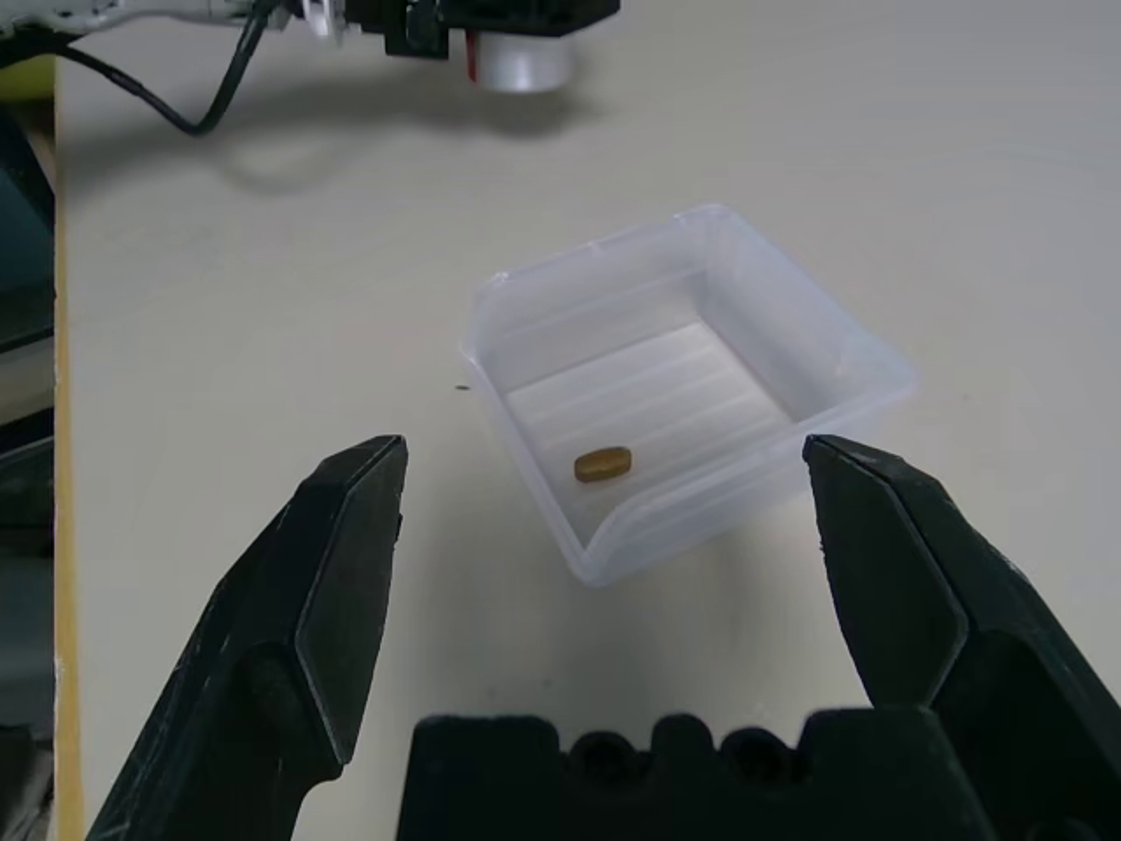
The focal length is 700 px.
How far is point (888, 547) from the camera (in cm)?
9.4
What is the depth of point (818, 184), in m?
0.31
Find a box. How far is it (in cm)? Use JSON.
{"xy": [675, 342], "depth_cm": 24.9}
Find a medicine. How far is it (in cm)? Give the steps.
Pixel: (601, 465)
Edges: (574, 472), (632, 457)
Size in pixels = √((632 - 574)² + (472 - 457)²) = 60 px
True size ≈ 1.8 cm
Depth = focal length · true size / size in pixels = 700 · 1.8 / 60 = 21.0 cm
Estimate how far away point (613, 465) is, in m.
0.21
